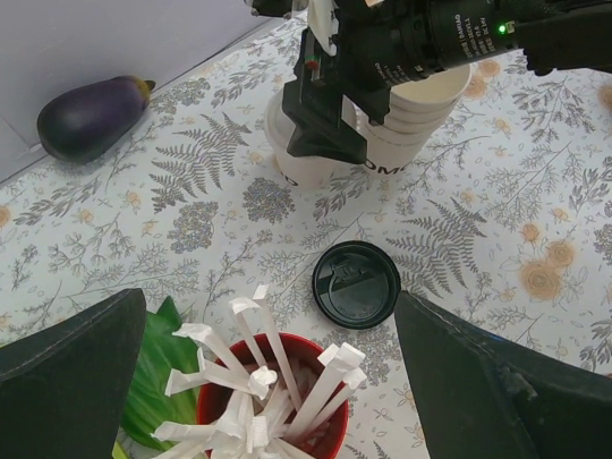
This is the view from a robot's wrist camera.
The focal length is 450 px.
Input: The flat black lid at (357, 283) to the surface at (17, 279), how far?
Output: It's about 14.9 inches.
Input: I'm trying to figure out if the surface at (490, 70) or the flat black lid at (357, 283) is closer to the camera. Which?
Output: It looks like the flat black lid at (357, 283) is nearer.
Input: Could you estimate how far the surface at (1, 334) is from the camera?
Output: Maybe 17.7 inches.
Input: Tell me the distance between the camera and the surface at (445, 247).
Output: Approximately 20.2 inches.
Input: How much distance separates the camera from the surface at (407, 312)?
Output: The depth is 5.5 inches.
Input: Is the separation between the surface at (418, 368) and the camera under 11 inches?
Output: Yes
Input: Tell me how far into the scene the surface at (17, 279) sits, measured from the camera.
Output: 18.7 inches from the camera.
